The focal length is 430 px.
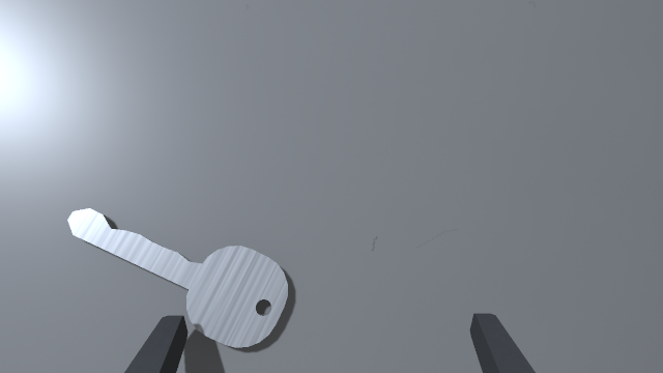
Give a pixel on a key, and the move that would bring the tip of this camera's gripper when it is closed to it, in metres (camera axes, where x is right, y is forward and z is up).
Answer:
(207, 283), offset (-0.030, 0.006, 0.008)

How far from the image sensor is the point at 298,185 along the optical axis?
121mm

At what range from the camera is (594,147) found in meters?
0.143

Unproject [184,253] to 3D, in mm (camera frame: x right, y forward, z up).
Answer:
(-38, 112, -17)

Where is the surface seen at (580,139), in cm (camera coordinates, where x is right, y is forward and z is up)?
(8.2, 14.3, 1.6)

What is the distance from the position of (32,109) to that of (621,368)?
0.593 ft

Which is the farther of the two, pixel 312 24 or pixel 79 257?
pixel 312 24

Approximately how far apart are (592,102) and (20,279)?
176mm

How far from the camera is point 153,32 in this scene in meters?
0.121

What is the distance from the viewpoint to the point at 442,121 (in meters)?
0.134

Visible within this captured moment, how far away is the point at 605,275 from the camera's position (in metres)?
0.135

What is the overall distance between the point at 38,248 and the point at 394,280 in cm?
9.1

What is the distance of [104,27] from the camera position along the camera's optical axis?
0.390 feet

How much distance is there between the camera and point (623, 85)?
151mm

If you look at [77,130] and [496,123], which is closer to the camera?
[77,130]

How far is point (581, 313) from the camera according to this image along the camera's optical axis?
0.131 metres

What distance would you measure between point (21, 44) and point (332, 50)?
0.083 meters
